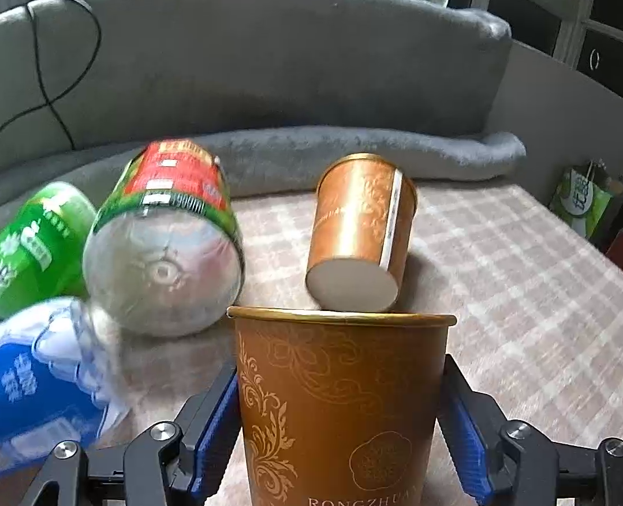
Could you estimate how far the spot at column 480, row 62 is from the camera? Use inches.
13.8 in
the spot at column 570, row 297 or the spot at column 602, row 195 nearer to camera
the spot at column 570, row 297
I need to know: is the spot at column 357, row 329 nearer the camera than the spot at column 391, row 123 is?
yes
I want to know how far the spot at column 391, row 123 is from the spot at column 316, row 413. Use inches.
14.0 in
For the spot at column 316, row 413 and the spot at column 264, row 68, whose distance to the camera is larger?
the spot at column 264, row 68
How far is the spot at column 570, row 297 located from the spot at column 480, row 62? Use inches.
11.6 in
